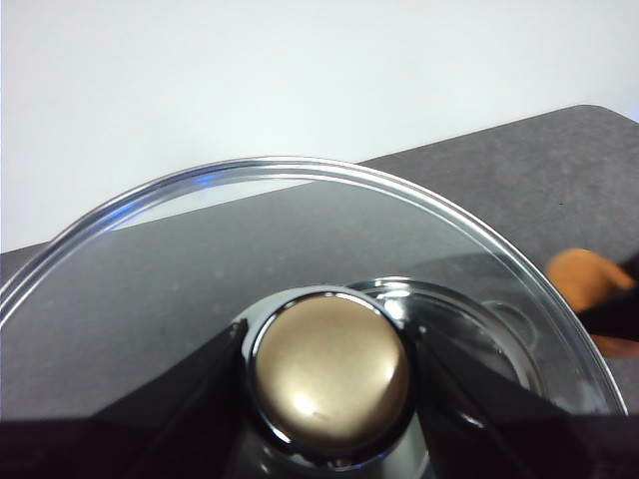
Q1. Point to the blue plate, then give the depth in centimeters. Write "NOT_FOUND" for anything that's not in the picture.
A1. NOT_FOUND

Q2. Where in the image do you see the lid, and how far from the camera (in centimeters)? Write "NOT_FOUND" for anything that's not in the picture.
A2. x=300, y=249, 63 cm

